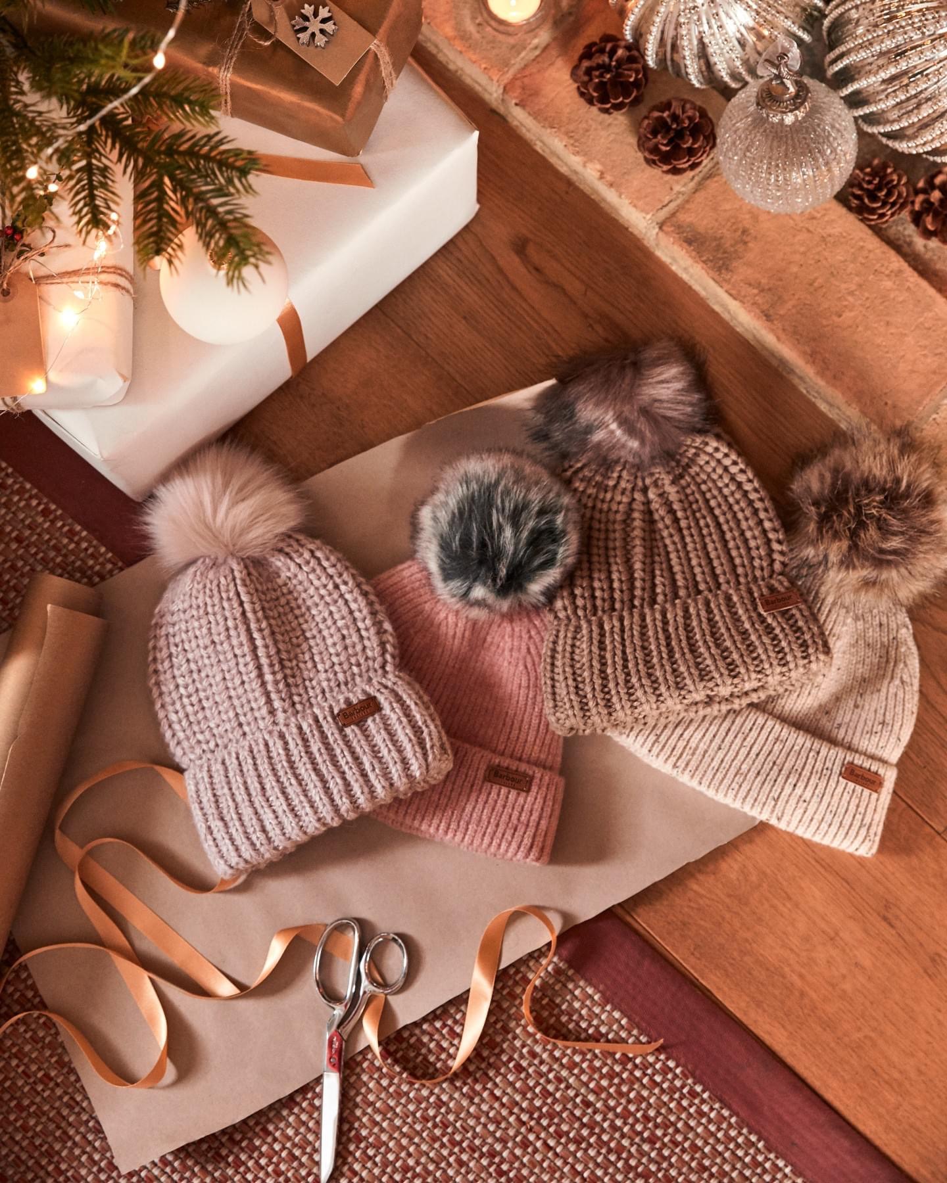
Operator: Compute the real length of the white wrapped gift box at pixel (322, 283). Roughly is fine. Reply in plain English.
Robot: close to 0.35m
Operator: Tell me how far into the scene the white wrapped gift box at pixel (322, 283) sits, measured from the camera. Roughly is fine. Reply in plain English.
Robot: Around 0.96m.
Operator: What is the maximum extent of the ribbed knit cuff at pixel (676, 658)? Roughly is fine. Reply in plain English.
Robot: About 0.21m.
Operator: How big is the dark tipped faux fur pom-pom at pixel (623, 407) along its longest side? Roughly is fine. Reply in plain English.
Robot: Probably 0.13m.
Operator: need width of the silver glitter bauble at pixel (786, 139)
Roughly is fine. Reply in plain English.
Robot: The silver glitter bauble at pixel (786, 139): about 0.10m.
